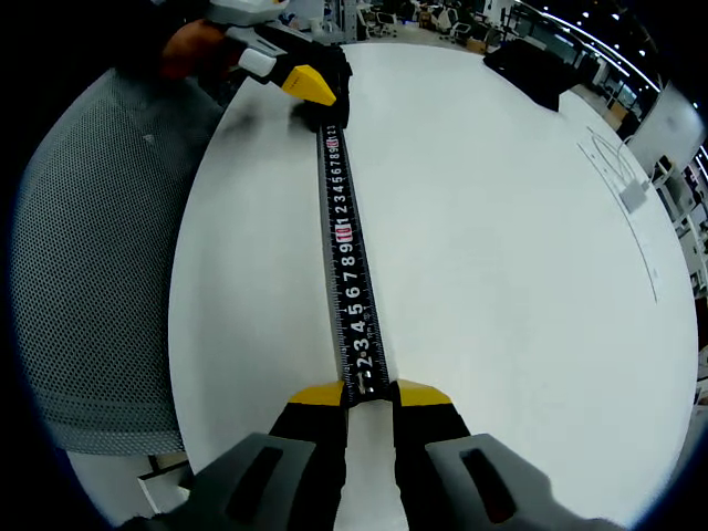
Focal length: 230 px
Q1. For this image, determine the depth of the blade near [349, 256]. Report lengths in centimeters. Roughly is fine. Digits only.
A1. 14

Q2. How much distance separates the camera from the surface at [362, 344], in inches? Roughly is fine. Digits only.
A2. 5

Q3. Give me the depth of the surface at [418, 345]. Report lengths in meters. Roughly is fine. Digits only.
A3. 0.13

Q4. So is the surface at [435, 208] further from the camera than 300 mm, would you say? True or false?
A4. false

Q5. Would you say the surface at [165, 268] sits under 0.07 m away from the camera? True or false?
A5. false

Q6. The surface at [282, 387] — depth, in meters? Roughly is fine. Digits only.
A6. 0.12

